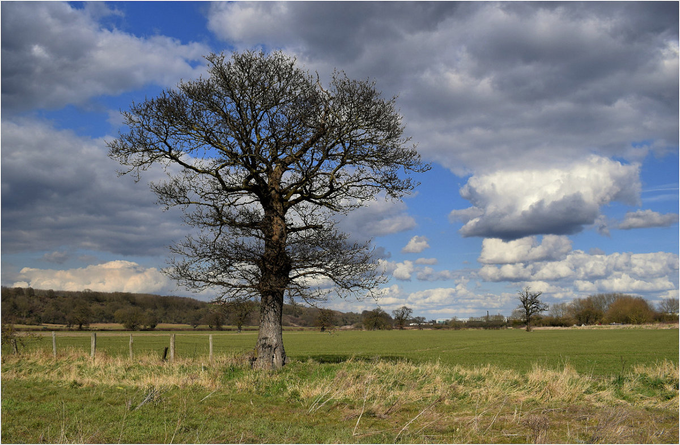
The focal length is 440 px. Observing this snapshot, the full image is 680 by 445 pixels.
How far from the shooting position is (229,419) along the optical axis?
878cm

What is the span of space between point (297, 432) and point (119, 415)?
3850mm

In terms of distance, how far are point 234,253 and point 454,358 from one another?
23950mm

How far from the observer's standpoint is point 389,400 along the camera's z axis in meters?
10.4

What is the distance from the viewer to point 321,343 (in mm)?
60469

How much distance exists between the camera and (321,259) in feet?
51.3

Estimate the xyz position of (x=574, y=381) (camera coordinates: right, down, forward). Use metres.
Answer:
(6.93, 4.71, 13.03)

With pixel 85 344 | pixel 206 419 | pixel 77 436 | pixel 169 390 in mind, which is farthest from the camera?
pixel 85 344

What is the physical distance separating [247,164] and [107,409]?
352 inches

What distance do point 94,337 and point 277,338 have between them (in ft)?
38.3

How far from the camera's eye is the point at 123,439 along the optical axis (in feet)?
24.5

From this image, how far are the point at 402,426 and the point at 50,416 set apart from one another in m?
7.12

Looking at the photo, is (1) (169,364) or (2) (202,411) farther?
(1) (169,364)

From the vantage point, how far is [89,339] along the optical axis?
60594 millimetres

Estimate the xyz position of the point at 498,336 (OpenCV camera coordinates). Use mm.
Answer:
(28424, 20317, 78938)

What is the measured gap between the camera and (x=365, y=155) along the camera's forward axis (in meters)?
16.6

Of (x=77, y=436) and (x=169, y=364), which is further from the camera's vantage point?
(x=169, y=364)

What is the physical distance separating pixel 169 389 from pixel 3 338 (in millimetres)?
15751

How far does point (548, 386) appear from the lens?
11750 millimetres

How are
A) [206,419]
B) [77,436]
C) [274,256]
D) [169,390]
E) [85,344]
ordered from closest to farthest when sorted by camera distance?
[77,436] → [206,419] → [169,390] → [274,256] → [85,344]

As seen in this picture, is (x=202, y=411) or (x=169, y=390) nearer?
(x=202, y=411)

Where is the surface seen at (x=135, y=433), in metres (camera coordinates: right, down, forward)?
(-3.60, 3.71, 7.76)

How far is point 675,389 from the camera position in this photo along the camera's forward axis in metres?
12.9
